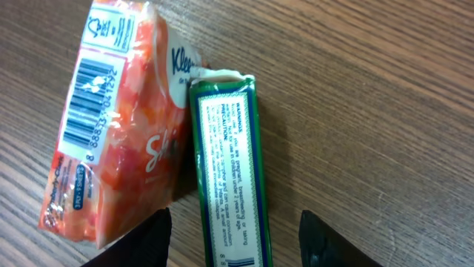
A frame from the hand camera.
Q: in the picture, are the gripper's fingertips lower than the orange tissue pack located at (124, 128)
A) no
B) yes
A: B
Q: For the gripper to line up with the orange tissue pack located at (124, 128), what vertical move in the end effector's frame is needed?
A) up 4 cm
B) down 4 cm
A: A
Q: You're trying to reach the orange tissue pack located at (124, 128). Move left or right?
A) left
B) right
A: A
